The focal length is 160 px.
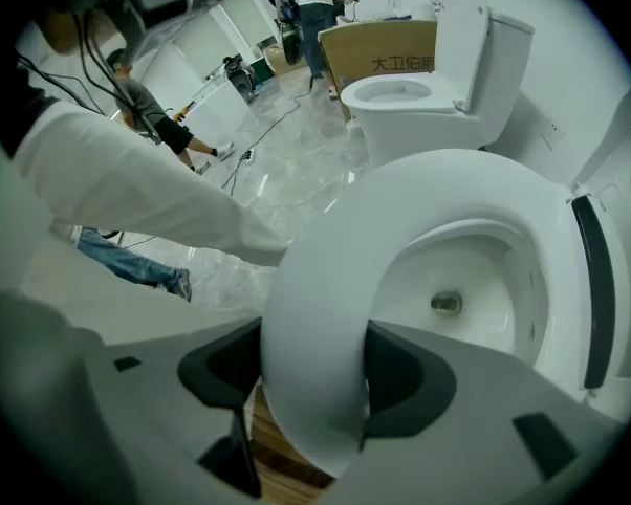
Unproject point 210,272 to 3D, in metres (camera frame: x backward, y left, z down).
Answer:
(-0.993, 0.740, 0.151)

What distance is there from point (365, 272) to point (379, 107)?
57.4 cm

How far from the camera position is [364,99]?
42.1 cm

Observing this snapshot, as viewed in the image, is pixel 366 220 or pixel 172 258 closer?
pixel 366 220

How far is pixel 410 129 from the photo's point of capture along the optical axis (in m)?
0.39

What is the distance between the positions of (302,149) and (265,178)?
1.124ft

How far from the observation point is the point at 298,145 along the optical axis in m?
1.04

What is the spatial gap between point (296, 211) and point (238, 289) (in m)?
0.57

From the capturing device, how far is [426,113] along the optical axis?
0.32 metres

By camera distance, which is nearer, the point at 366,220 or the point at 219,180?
the point at 366,220

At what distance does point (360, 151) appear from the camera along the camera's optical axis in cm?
82.6

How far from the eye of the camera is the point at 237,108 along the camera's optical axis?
153.3 cm

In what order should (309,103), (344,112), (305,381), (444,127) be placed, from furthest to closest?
(309,103)
(344,112)
(444,127)
(305,381)

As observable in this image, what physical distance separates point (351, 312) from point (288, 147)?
1.33 meters

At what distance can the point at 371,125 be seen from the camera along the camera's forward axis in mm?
435

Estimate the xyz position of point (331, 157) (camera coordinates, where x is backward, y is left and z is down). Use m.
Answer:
(-0.884, -0.102, -0.590)

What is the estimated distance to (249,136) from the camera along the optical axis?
1.38 m

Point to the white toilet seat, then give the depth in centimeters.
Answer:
(318, 295), 7.1 centimeters

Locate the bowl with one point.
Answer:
(454, 285)
